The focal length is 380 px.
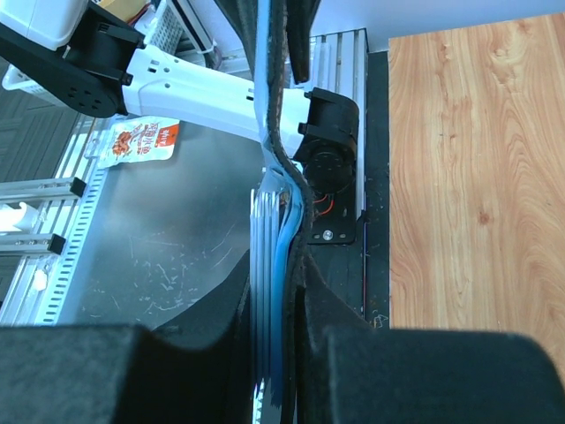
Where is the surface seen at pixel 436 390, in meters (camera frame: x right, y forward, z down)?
(0.012, 0.030, 0.014)

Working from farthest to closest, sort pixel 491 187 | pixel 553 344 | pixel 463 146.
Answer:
pixel 463 146
pixel 491 187
pixel 553 344

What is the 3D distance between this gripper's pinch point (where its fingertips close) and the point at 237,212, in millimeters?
433

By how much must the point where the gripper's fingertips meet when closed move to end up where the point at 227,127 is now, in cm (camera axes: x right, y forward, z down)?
(-5.9, 26.9, -11.1)

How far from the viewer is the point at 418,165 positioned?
0.520m

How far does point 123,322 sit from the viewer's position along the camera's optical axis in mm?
551

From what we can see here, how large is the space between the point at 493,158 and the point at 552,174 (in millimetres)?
69

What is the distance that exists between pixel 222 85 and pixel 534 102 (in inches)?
16.74

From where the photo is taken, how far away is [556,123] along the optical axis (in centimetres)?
48.5

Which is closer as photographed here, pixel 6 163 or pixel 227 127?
pixel 227 127

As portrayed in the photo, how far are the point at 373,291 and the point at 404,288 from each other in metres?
0.038

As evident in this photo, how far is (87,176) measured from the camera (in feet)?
2.342

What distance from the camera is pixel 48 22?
1.067ft

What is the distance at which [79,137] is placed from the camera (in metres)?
0.777

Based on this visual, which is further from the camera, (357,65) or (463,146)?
(357,65)

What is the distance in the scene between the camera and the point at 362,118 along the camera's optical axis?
0.586 metres

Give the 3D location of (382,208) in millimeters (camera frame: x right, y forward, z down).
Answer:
(139, 521, -6)

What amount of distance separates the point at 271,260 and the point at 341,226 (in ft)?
1.362

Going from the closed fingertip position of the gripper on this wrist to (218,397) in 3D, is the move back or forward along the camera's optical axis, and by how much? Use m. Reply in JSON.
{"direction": "back", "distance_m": 0.090}

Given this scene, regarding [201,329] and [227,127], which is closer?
[201,329]

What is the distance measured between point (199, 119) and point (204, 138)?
0.256 m

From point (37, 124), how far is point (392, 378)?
9.055 feet

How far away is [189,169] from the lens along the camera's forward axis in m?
0.644

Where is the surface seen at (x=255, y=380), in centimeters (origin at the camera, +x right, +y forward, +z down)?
(-0.7, 10.0, 4.4)

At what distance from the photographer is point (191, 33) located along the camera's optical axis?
69.2 centimetres

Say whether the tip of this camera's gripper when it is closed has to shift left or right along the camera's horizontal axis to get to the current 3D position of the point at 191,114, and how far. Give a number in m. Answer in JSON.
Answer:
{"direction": "left", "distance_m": 0.097}

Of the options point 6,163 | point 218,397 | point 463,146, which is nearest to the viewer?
point 218,397
